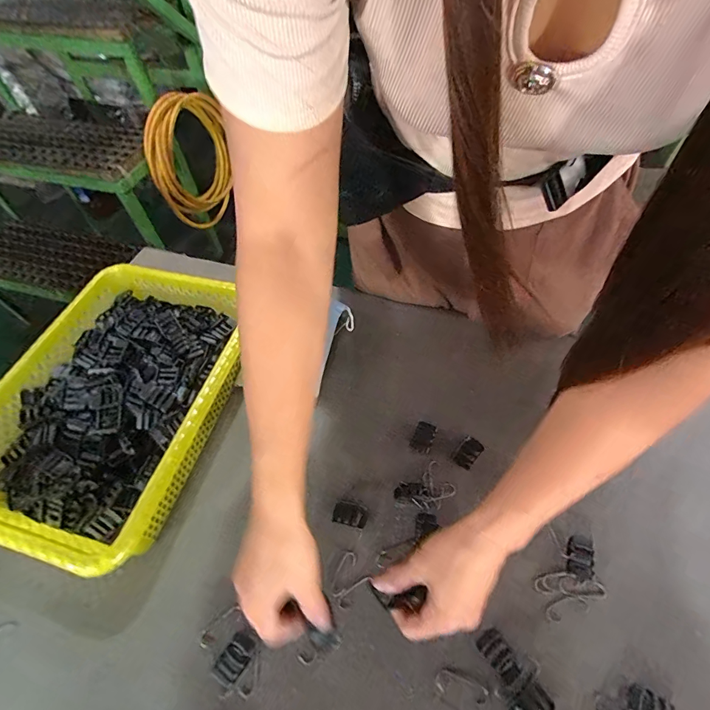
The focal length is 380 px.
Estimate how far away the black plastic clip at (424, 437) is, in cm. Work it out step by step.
Edges: (429, 422), (417, 452)
Physical size ~ 3.9 cm
Size in pixels = sqrt((429 - 417)**2 + (452 - 422)**2) = 32 px
Depth = focal length * physical size / size in pixels = 380 * 3.9 / 32 = 46.3 cm
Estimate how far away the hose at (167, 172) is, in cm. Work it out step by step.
Edges: (174, 91), (200, 229)
Physical size ~ 46.6 cm
Size in pixels = sqrt((200 - 174)**2 + (229 - 91)**2) = 140 px
Depth = focal length * physical size / size in pixels = 380 * 46.6 / 140 = 126.5 cm
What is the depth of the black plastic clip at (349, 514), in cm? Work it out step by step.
Edges: (333, 509), (368, 519)
Physical size ~ 4.0 cm
Size in pixels = sqrt((368 - 333)**2 + (519 - 509)**2) = 36 px
Depth = focal length * physical size / size in pixels = 380 * 4.0 / 36 = 42.2 cm
